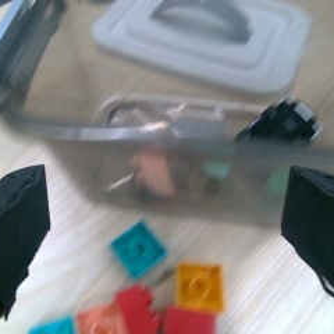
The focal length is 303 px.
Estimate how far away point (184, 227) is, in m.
0.250
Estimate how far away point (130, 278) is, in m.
0.232
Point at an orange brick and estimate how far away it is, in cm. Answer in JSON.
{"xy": [199, 287], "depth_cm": 21.0}
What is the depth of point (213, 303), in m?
0.203
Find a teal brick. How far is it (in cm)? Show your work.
Pixel: (138, 248)
Edges: (121, 263), (155, 237)
Size in the image = √((155 − 121)² + (263 − 237)²) = 43 px
Real size ≈ 3.2 cm
Depth = focal length × real size / size in the image = 303 × 3.2 / 43 = 22.5 cm
